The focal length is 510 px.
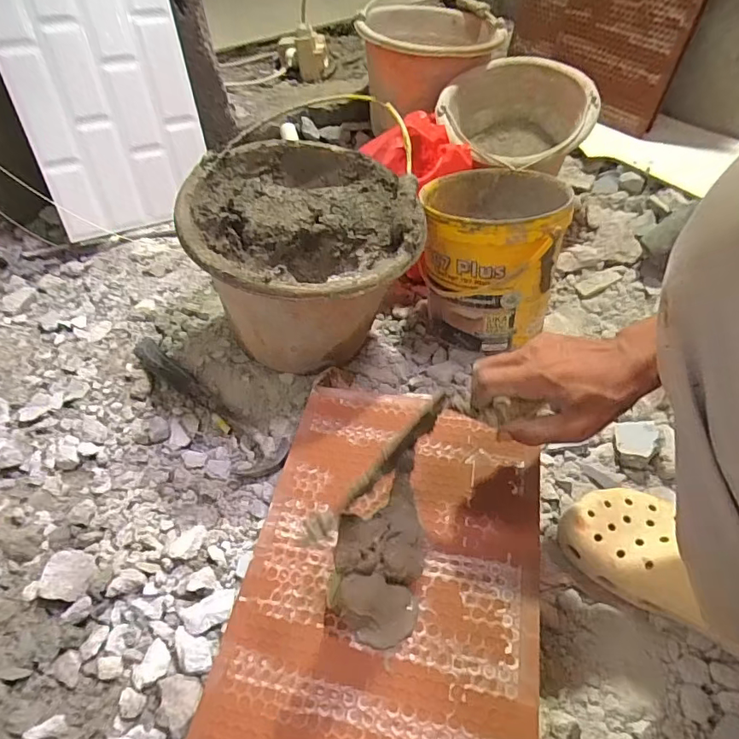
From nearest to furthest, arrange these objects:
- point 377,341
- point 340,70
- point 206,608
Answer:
point 206,608
point 377,341
point 340,70

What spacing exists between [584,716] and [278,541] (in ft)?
0.979

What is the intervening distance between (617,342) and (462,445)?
18.1 centimetres

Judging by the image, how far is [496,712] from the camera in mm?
374

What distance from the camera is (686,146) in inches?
35.94

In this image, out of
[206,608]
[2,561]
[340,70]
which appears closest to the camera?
[206,608]

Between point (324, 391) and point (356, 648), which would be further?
point (324, 391)

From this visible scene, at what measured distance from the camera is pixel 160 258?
0.815m

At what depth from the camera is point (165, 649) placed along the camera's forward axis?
0.477m

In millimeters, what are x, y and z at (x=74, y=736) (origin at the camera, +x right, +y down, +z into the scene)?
(-247, 308, 429)

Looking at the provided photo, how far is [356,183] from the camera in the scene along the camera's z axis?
2.117ft

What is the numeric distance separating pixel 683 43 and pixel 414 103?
47.4cm

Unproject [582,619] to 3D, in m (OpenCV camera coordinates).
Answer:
(0.203, 0.239, 0.487)

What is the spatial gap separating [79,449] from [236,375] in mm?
204

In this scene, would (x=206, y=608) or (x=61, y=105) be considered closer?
(x=206, y=608)

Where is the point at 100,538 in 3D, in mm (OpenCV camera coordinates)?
(-287, 180, 545)

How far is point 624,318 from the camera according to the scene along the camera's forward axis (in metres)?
0.733

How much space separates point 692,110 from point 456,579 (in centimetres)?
91.8

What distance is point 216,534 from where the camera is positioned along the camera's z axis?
1.770ft

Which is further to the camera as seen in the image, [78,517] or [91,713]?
[78,517]

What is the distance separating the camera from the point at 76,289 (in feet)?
2.694

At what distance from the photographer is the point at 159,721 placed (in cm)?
43.7

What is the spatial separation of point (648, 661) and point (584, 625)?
2.21 inches
